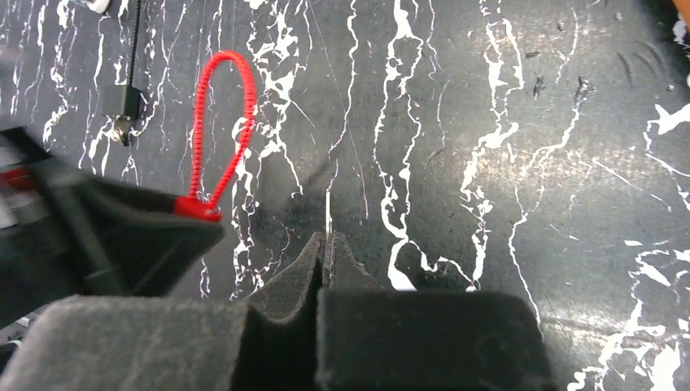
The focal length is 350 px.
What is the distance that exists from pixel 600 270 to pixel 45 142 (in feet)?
1.911

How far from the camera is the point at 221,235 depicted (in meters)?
0.252

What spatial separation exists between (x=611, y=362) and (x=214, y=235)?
24.2 centimetres

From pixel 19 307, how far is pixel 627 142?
0.300 m

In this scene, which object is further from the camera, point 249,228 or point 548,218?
point 249,228

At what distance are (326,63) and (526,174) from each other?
0.519ft

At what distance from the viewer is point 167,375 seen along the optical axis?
0.029 meters

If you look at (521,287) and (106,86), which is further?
(106,86)

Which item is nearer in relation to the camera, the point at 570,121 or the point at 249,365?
the point at 249,365

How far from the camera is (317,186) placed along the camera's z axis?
0.259 metres

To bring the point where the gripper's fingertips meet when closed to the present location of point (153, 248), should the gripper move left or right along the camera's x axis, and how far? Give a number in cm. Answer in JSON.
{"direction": "left", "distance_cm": 10.1}

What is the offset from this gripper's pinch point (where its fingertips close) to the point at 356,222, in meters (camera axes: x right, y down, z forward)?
(0.016, -0.001, 0.095)

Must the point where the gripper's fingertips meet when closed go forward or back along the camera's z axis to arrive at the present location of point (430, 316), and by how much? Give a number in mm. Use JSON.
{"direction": "back", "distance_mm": 117}

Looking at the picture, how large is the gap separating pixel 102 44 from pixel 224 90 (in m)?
0.206

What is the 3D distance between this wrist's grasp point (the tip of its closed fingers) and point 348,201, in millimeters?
100

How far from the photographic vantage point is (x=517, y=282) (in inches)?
7.78

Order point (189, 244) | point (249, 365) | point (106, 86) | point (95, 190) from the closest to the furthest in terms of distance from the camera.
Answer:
point (249, 365) < point (95, 190) < point (189, 244) < point (106, 86)

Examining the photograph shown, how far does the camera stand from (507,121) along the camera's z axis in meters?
0.204

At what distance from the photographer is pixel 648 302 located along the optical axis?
0.171 metres

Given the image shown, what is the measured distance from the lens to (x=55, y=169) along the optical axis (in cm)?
14.3

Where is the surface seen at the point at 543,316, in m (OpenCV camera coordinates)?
(0.108, 0.064, 0.191)

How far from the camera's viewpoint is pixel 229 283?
0.292 metres

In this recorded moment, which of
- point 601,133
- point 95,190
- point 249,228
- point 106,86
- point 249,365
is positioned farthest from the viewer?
point 106,86

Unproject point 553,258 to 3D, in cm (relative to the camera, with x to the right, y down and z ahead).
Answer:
(11.3, 3.2, 19.0)

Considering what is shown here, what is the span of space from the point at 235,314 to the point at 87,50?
507 mm

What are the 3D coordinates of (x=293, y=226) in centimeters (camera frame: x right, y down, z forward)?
(-3.9, 2.1, 26.7)

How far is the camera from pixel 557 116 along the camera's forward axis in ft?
0.634
